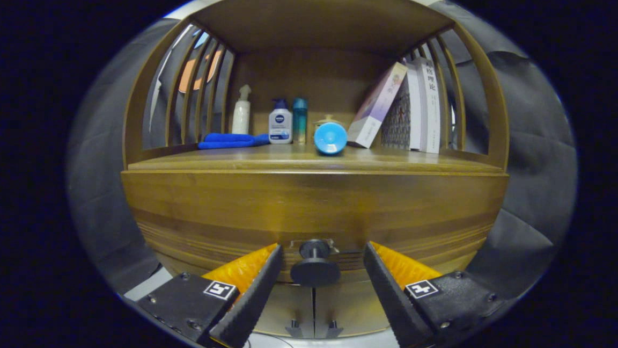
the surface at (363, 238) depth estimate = 135 mm
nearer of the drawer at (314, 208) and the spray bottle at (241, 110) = The drawer
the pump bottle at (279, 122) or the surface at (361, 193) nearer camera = The surface at (361, 193)
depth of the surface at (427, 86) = 263 mm
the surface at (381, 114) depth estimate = 311 mm
